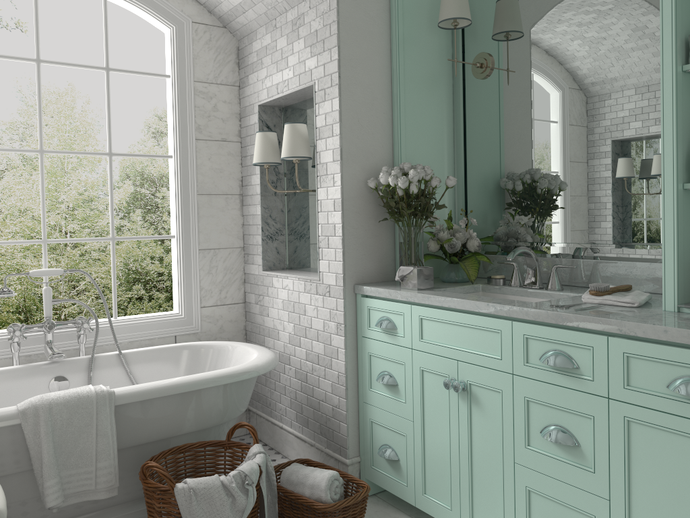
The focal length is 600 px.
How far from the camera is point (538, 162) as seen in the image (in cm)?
308

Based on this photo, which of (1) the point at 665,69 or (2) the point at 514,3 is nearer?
(1) the point at 665,69

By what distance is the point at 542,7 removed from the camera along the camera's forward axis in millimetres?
3026

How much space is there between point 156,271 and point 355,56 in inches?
258

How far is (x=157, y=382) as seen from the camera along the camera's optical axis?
277cm

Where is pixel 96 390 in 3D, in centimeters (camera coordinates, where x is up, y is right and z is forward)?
(-67, -107, 256)

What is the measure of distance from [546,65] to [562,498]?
6.60ft

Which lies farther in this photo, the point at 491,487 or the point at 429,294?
the point at 429,294

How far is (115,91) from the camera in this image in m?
8.55

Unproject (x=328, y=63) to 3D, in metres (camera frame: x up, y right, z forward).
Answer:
(0.91, -0.09, 3.21)

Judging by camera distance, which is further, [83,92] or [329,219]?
[83,92]

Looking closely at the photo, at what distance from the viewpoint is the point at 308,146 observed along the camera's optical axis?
342cm

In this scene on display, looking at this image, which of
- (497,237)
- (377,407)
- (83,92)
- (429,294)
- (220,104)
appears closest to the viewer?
(429,294)

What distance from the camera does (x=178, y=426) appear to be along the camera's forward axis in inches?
113

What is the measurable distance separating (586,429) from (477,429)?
0.53 metres

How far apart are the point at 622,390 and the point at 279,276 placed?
223cm

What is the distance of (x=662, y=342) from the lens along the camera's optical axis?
6.26 ft

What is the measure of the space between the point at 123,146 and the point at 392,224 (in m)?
6.41

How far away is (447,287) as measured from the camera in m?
2.99

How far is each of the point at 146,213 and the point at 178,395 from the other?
646 cm

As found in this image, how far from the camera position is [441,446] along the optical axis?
2.71 meters

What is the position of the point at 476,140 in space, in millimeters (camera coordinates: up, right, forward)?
(534, 751, 3423)

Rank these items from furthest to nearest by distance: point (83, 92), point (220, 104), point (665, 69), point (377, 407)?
point (83, 92) > point (220, 104) > point (377, 407) > point (665, 69)
